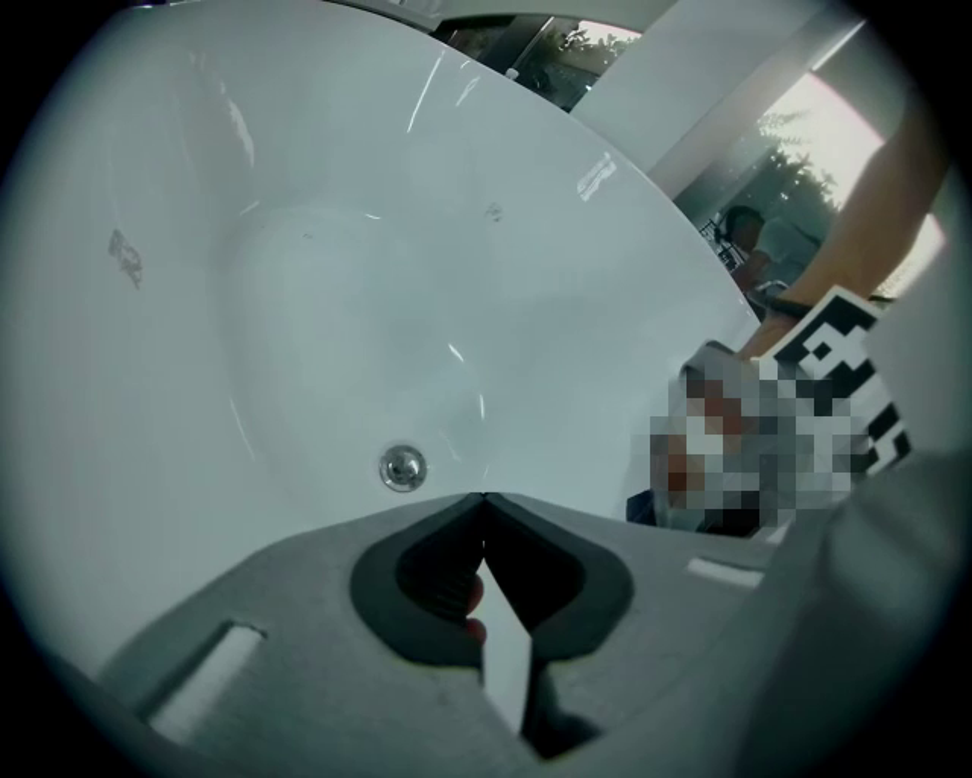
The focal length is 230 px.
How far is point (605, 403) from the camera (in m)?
0.30
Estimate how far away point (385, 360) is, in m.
0.36
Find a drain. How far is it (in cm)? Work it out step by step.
Location: (403, 467)
Opposite edges: (378, 468), (426, 468)
Size in the image = 426 - 378 = 48 px
Real size ≈ 7.1 cm
Depth = focal length × real size / size in the image = 230 × 7.1 / 48 = 34.0 cm
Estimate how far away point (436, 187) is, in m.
0.37
